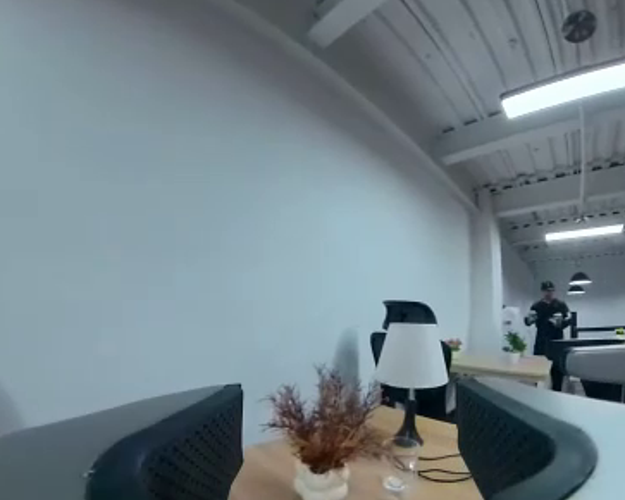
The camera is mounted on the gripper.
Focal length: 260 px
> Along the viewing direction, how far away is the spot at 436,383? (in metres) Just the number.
0.600
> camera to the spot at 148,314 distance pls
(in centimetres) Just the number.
89.0
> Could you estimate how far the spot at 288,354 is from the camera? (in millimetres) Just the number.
1231
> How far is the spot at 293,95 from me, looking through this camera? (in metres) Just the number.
1.377
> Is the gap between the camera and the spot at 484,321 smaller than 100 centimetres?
No.
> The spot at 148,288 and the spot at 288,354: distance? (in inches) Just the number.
27.3
